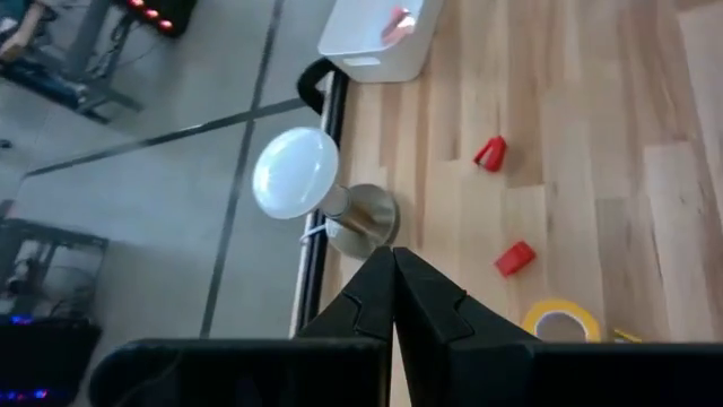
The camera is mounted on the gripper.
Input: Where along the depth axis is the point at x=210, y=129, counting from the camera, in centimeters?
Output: About 258.7 centimeters
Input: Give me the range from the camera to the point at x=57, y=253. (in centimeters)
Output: About 306.9 centimeters
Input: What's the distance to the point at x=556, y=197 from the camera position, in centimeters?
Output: About 38.8 centimeters
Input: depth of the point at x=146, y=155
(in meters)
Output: About 2.986 meters
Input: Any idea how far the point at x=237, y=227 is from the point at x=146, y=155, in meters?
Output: About 1.519 meters
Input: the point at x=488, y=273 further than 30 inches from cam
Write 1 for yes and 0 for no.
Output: 0
